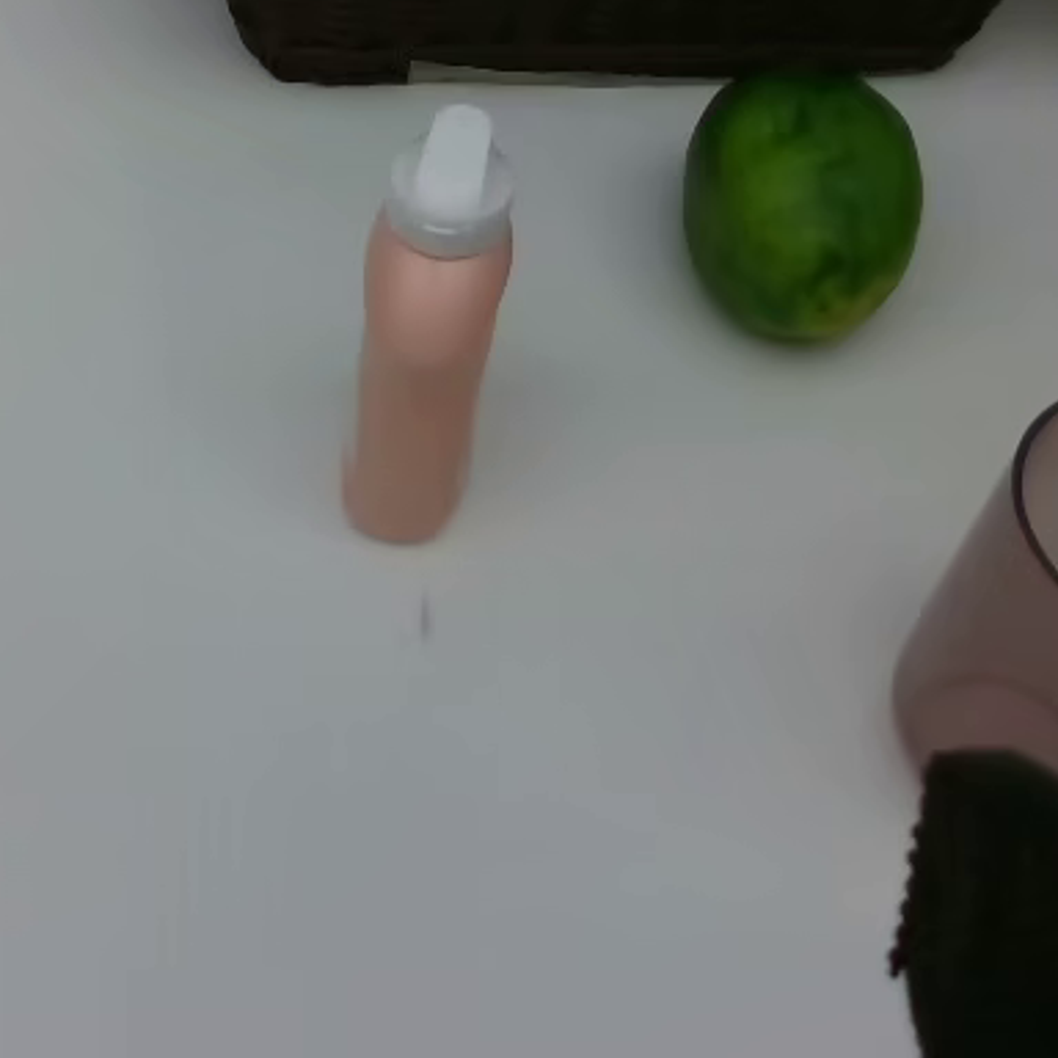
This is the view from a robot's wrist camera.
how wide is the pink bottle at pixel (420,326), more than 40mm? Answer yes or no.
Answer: No
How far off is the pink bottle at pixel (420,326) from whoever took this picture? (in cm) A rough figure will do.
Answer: 36cm
